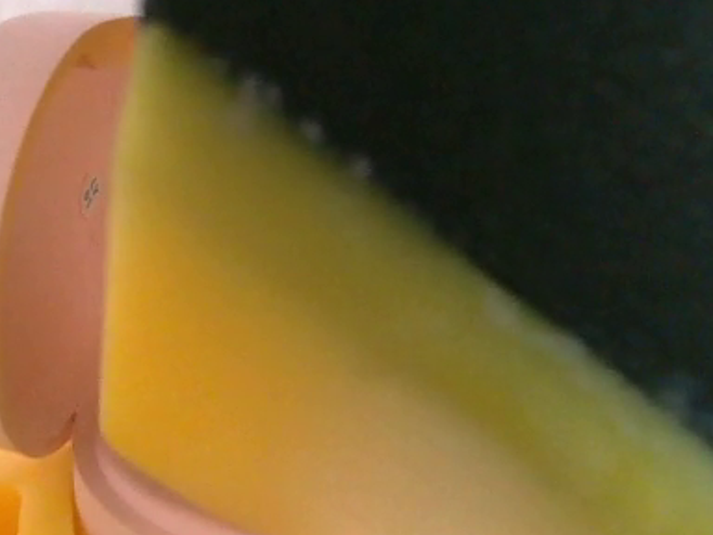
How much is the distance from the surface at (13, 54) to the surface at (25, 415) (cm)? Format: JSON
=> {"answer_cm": 2.9}
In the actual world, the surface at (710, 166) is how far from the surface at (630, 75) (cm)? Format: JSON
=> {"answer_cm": 0.4}
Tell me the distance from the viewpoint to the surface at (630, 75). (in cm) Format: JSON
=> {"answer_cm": 2.5}
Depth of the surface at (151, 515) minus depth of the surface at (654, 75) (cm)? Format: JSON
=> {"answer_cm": 2.9}
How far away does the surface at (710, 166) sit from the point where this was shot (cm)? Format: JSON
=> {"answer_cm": 2.6}
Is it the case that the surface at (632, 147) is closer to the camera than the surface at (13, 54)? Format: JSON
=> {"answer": true}
